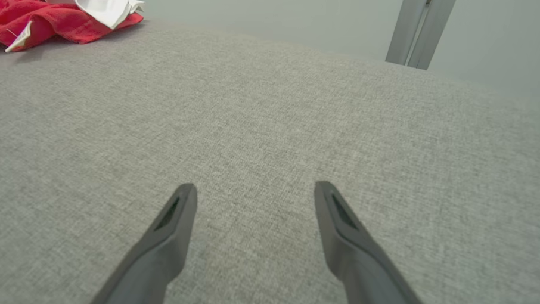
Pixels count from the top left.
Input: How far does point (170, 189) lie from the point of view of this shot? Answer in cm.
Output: Approximately 13.2cm
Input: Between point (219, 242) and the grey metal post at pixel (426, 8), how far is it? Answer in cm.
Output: Approximately 55.3cm
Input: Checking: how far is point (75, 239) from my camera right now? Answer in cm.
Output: Approximately 11.1cm
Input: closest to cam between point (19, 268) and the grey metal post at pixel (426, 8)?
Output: Point (19, 268)
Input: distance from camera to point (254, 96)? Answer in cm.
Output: Approximately 20.2cm
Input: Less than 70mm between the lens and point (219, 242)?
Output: No
